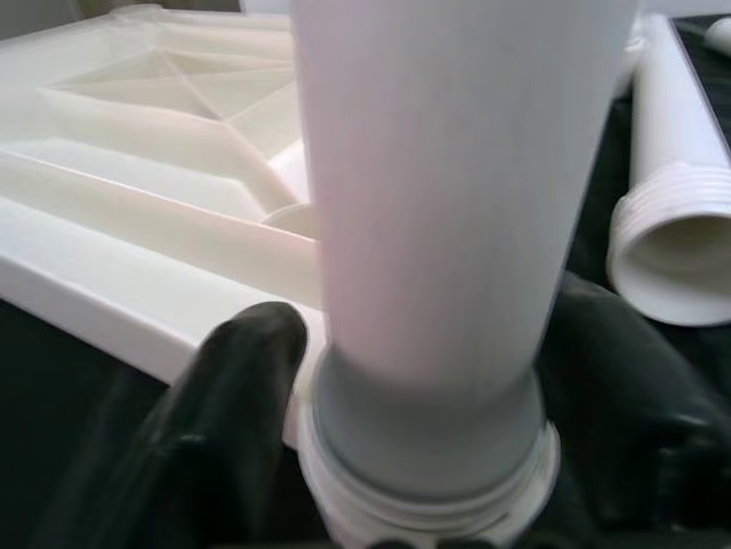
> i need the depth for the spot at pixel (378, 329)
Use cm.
About 6.3 cm.
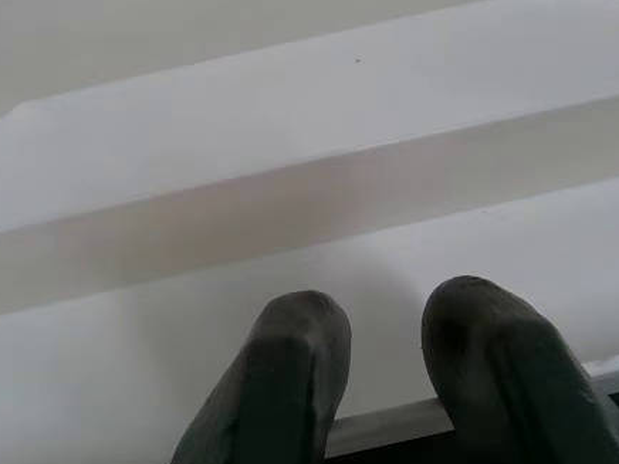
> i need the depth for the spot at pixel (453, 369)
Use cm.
About 8.2 cm.
